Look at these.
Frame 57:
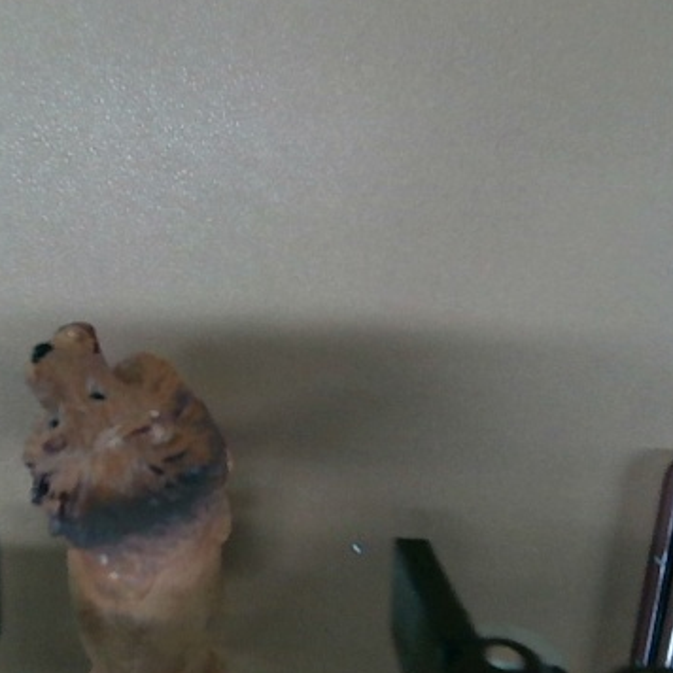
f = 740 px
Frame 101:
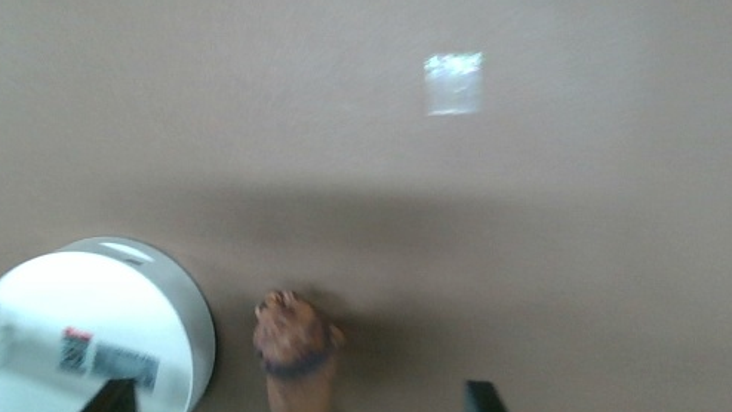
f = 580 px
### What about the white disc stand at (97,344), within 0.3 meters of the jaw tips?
Yep

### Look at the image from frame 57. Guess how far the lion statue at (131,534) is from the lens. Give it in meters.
0.120

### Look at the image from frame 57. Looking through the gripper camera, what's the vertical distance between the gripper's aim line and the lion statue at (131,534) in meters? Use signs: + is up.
0.025

